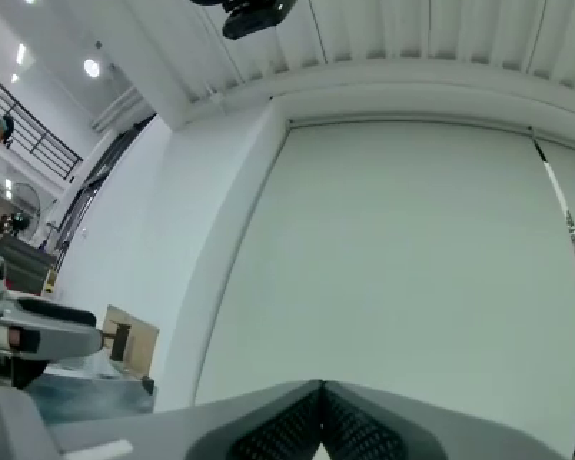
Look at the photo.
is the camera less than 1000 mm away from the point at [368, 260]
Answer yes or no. Yes
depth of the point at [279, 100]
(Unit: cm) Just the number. 156.1
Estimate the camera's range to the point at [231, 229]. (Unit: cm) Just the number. 113.8
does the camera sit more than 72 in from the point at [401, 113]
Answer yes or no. No
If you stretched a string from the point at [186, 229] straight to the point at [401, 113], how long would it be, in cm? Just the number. 150.1
